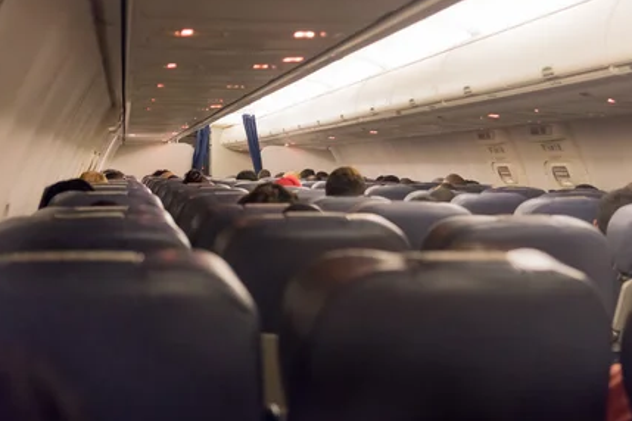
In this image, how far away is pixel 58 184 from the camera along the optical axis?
8.39m

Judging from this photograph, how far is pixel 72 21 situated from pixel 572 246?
17.3ft

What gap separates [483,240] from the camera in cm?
331

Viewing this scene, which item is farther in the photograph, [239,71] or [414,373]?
[239,71]

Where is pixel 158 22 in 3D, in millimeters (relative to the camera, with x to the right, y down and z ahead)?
(-1416, -1688, 8242)

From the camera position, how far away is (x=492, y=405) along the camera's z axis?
76.7 inches

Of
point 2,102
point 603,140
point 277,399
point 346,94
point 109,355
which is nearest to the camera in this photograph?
point 109,355

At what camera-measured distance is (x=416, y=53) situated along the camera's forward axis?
16.5 meters

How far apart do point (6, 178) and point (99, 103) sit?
755cm

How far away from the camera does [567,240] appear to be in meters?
3.55

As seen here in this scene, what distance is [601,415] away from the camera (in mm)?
2066

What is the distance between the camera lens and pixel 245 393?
1.87m

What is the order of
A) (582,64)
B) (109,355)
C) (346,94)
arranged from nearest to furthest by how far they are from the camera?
(109,355)
(582,64)
(346,94)

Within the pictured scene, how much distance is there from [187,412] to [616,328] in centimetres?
439

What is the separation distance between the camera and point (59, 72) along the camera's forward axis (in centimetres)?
931

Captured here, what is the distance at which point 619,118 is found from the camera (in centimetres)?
1451

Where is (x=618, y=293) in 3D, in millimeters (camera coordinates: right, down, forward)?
(1761, 485, 5252)

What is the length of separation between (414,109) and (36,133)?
6573mm

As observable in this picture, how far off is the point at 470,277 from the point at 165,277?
647 millimetres

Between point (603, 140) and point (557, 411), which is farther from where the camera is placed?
point (603, 140)

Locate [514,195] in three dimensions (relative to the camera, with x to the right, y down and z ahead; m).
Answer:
(1.70, -0.13, 7.75)

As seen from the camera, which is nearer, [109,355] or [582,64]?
[109,355]

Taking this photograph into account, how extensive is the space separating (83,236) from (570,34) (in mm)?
7359
